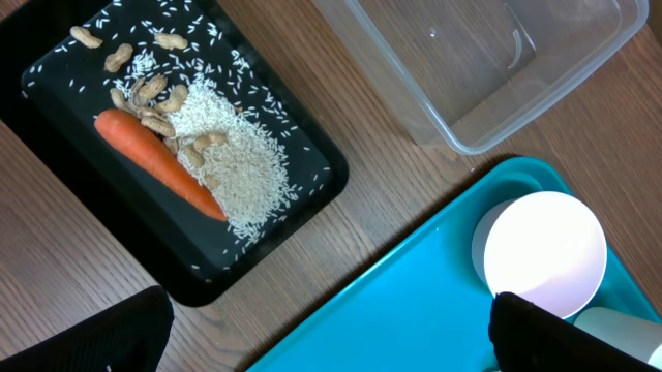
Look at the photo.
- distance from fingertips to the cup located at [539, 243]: 0.316 m
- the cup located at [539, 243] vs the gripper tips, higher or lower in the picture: higher
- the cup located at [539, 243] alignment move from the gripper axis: 0.207 m to the right, then 0.125 m down
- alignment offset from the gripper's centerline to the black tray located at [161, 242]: 0.157 m to the left, then 0.110 m down
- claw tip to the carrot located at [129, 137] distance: 0.260 m
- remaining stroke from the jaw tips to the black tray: 0.183 m
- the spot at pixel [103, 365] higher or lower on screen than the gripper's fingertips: lower
